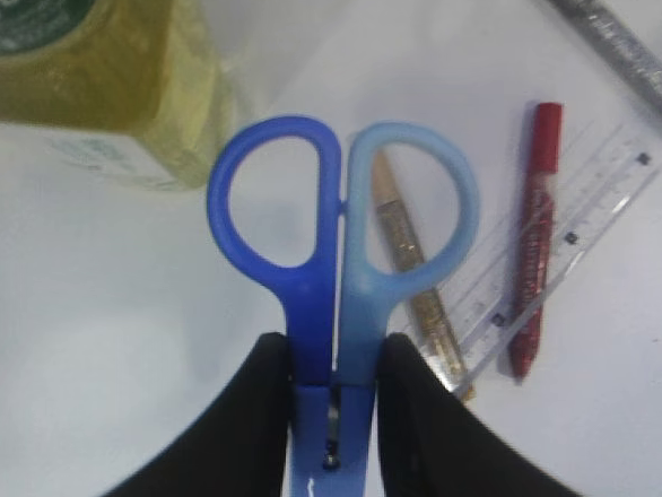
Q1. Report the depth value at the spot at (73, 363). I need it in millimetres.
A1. It's about 250 millimetres away.

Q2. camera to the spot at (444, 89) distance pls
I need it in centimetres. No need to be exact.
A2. 26 centimetres.

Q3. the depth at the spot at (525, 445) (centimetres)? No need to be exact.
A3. Around 26 centimetres.

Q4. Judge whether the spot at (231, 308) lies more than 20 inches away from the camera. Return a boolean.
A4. false

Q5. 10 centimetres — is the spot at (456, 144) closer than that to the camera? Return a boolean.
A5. false

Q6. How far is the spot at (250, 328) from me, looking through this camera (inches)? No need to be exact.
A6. About 10 inches from the camera.

